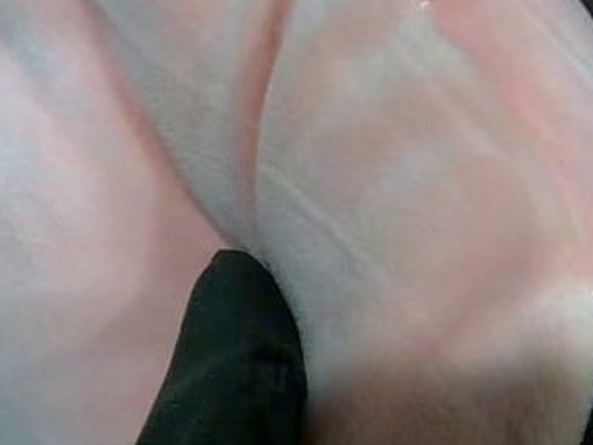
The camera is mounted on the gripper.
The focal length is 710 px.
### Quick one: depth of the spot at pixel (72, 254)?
about 0.113 metres

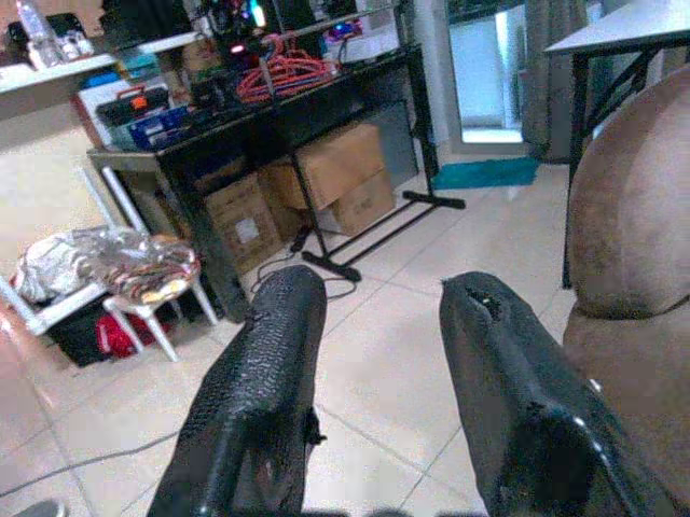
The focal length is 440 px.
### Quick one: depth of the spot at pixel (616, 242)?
about 0.684 metres

